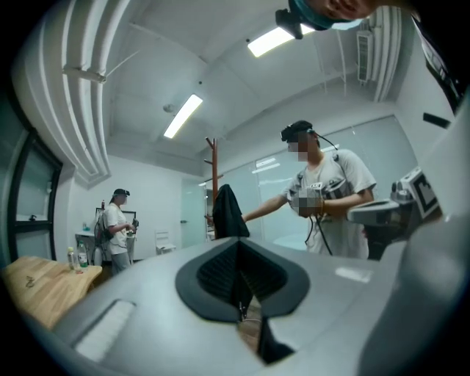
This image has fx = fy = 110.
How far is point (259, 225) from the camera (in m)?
2.434
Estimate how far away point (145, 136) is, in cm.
255.9
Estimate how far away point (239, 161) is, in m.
3.033
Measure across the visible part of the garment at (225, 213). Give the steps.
Physical size ~ 16.2 cm
Edge pixels: (212, 218), (239, 209)
Apparent size = sqrt((239 - 212)**2 + (218 - 209)**2) = 28 px
